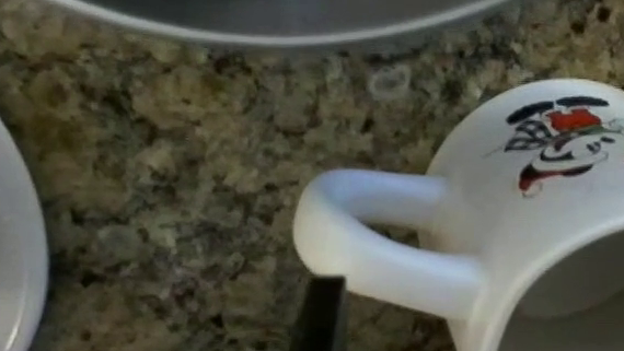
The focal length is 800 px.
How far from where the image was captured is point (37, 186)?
0.278m

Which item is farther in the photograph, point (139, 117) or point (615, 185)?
point (139, 117)

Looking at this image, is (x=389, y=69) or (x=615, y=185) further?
(x=389, y=69)

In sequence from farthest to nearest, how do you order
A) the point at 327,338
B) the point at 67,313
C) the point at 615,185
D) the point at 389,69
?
1. the point at 67,313
2. the point at 389,69
3. the point at 615,185
4. the point at 327,338

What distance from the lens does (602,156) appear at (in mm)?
201

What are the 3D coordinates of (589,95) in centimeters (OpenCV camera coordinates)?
(8.9, -2.6, 25.0)

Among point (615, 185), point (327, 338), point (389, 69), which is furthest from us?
point (389, 69)

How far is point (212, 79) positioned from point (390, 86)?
0.057 m

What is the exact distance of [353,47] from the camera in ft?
0.445

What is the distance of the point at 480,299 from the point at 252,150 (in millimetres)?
112

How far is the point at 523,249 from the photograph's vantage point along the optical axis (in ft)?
0.586

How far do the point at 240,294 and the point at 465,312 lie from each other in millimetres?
121

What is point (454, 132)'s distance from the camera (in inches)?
10.43

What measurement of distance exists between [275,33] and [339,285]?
1.87 inches

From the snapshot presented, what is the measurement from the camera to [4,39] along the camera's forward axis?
263 mm

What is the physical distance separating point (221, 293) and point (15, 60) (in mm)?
100

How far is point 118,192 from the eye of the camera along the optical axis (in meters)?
0.278

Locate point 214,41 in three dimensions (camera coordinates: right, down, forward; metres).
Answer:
(-0.016, -0.022, 0.138)

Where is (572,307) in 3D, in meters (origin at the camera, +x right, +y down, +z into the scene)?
(0.094, 0.048, 0.281)

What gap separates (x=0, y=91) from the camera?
0.880ft

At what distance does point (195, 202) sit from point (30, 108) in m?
0.059

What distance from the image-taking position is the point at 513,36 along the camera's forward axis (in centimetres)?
26.1

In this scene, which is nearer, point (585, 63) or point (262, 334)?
point (585, 63)
